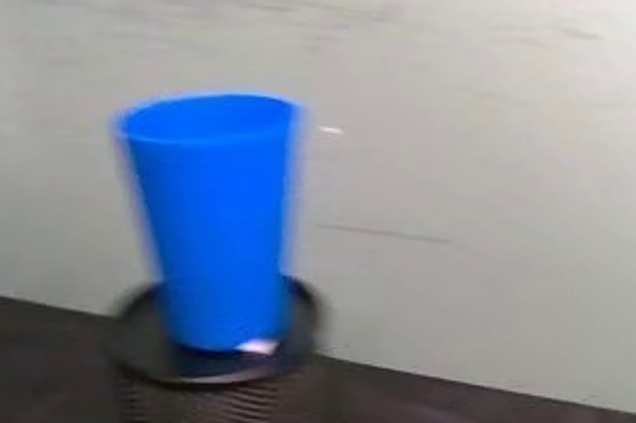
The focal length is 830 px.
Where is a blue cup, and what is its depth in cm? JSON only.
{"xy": [211, 158], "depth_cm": 26.2}
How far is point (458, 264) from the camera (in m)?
0.71
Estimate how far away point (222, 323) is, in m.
0.30
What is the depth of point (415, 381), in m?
0.44
